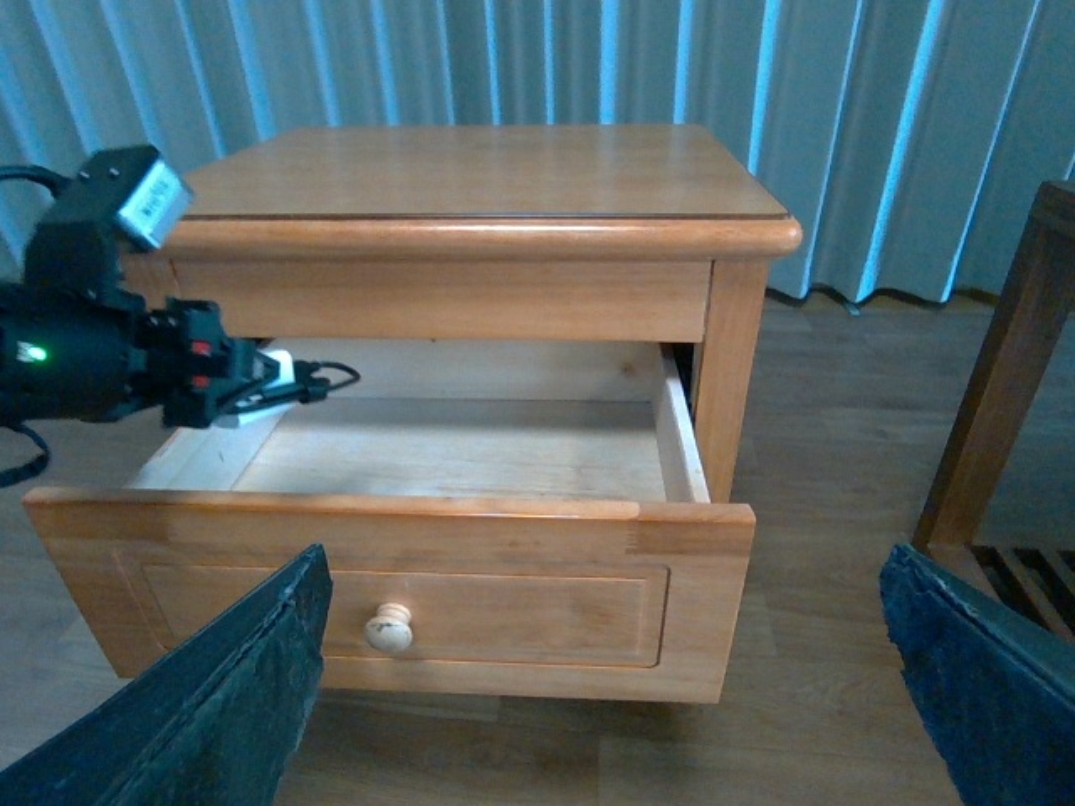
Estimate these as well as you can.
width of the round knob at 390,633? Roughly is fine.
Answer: 2 centimeters
